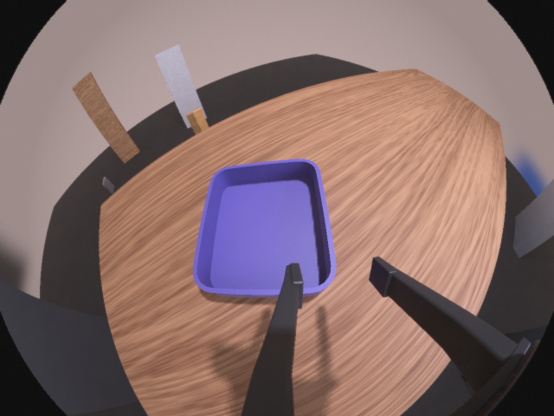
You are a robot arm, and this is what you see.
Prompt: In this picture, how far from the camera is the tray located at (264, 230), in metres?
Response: 0.257

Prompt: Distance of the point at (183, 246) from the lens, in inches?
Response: 10.2

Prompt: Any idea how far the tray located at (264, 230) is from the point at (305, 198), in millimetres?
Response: 80

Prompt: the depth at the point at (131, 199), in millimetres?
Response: 338

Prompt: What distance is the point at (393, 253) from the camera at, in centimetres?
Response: 21.5

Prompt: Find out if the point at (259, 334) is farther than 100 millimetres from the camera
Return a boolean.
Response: true

